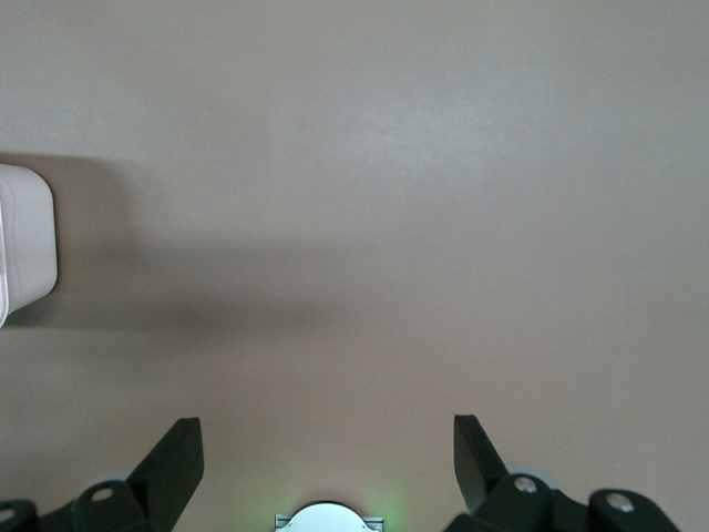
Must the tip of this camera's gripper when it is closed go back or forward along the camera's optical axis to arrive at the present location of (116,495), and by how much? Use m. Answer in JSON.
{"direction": "back", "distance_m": 0.061}

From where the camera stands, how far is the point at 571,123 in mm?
603

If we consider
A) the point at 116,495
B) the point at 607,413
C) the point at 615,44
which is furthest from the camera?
the point at 607,413

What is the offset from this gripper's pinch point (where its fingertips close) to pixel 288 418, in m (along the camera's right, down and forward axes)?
(-0.100, 0.185, 0.530)

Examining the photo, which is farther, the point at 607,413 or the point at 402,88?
the point at 607,413

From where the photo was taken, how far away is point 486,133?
606 mm

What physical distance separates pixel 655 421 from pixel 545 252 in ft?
1.141

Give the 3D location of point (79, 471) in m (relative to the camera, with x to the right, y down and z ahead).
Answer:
(-0.468, 0.343, 0.715)

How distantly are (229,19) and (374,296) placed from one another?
437 mm

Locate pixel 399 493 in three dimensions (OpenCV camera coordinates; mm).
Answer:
(72, 383, 722)

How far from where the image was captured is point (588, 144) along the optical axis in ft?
1.995

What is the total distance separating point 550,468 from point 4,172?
90.1cm

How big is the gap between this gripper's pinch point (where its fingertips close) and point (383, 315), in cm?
49.8

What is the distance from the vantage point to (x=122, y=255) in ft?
2.106

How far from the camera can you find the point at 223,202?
0.626 metres

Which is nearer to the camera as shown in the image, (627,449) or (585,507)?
(585,507)

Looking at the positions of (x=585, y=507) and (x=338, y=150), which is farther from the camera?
(x=338, y=150)

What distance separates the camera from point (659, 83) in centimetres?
59.2

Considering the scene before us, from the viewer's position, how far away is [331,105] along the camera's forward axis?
599 millimetres

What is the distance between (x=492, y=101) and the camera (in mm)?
597

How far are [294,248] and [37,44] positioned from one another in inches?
17.54

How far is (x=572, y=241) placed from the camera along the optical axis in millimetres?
636

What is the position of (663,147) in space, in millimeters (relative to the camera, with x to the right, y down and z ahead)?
(438, -172, 608)

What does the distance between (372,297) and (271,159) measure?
0.825ft

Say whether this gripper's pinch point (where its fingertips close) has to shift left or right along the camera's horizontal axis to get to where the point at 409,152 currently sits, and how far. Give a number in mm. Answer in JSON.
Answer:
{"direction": "right", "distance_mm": 85}

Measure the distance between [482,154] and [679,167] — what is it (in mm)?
288

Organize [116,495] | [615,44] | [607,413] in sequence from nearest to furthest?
[116,495]
[615,44]
[607,413]
